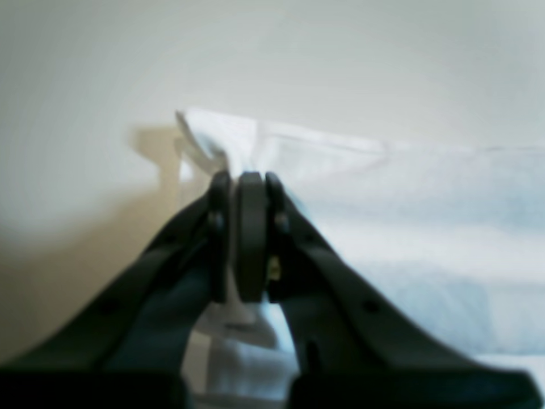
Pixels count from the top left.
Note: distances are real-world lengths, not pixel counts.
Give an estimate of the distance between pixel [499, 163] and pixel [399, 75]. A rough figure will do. 67 mm
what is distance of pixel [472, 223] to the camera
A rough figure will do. 152 mm
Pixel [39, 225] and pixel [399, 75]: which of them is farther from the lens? Pixel [399, 75]
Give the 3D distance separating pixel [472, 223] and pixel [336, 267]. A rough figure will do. 107 mm
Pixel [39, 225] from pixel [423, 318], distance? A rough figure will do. 184 mm
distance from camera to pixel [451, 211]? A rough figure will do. 151 mm
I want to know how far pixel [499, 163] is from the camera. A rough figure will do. 165 mm
